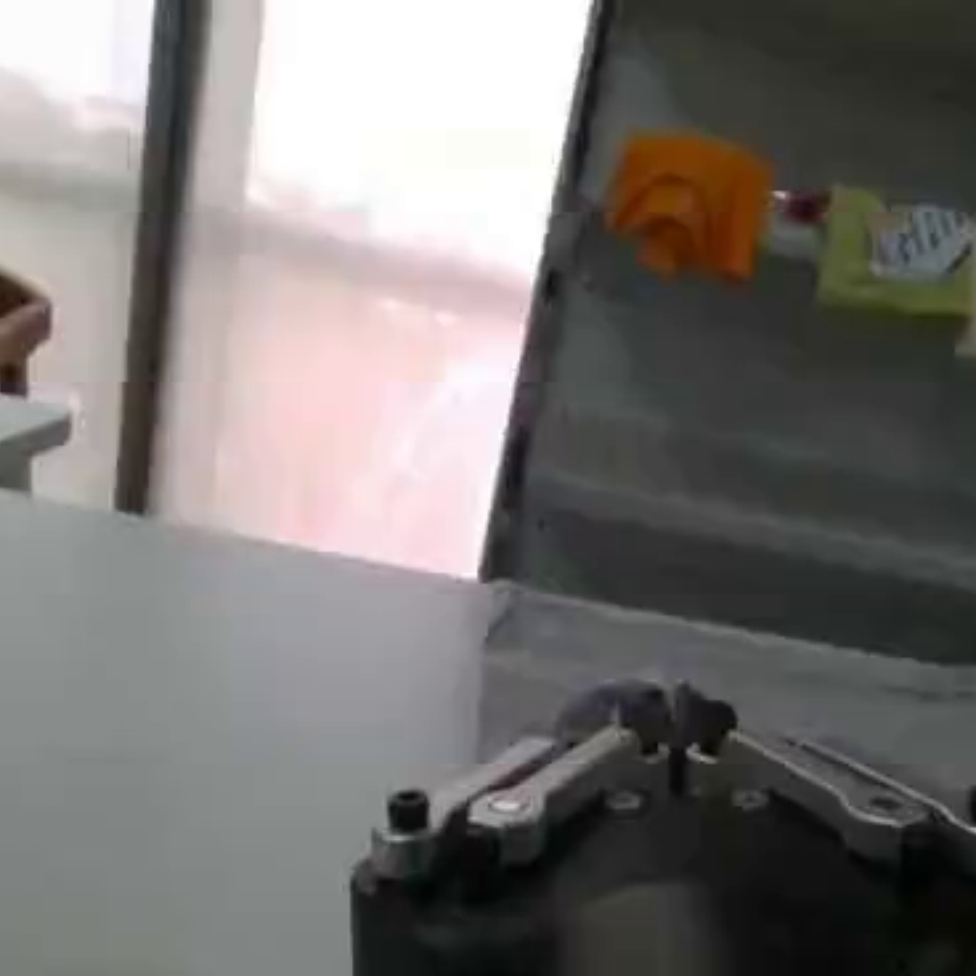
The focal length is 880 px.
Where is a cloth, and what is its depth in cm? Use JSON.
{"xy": [688, 192], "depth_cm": 100.4}
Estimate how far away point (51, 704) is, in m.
0.348
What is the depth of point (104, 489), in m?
1.693
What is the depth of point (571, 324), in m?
1.421
